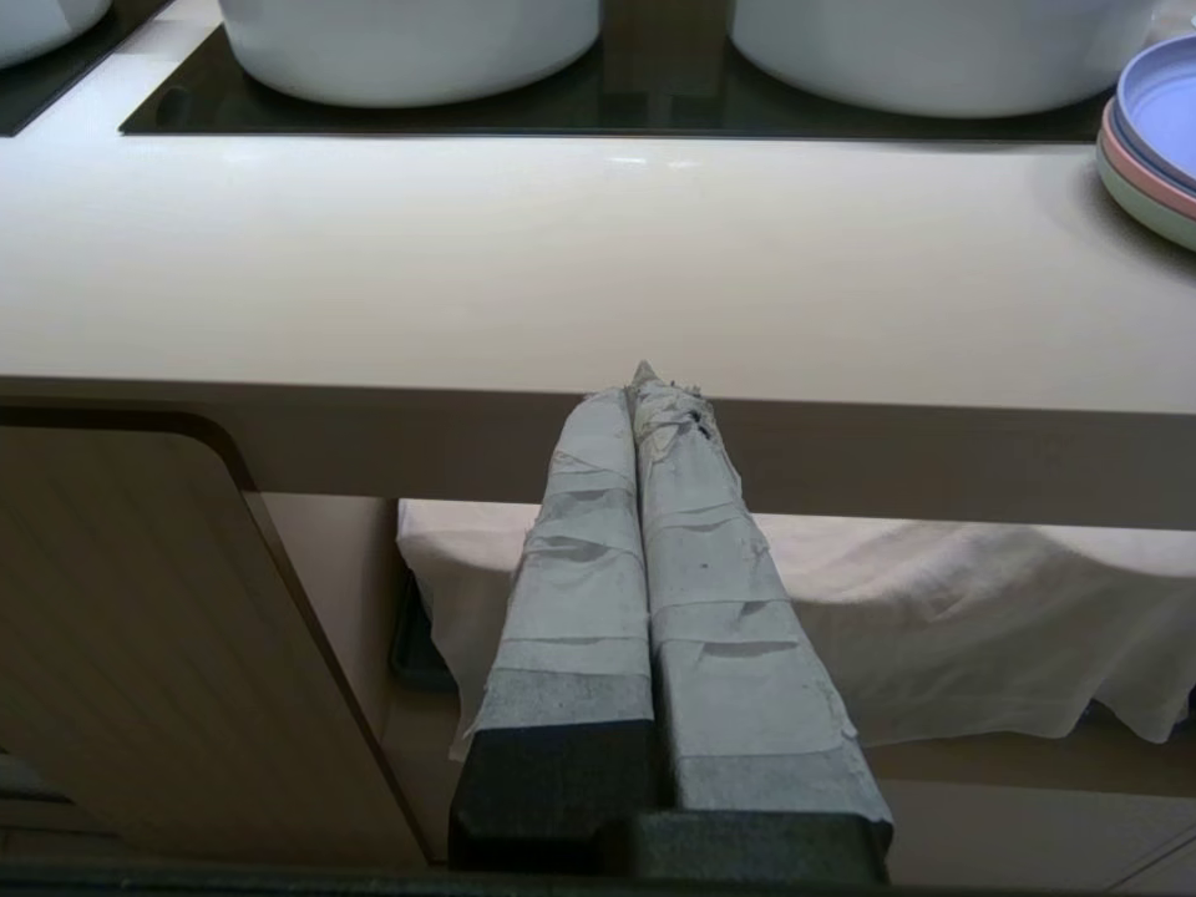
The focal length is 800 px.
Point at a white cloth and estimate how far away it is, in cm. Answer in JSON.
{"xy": [987, 624], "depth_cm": 67.3}
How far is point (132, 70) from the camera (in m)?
0.68
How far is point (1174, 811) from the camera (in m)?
0.77
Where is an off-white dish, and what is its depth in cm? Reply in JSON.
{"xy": [383, 54], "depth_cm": 56.6}
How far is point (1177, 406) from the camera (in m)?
0.37
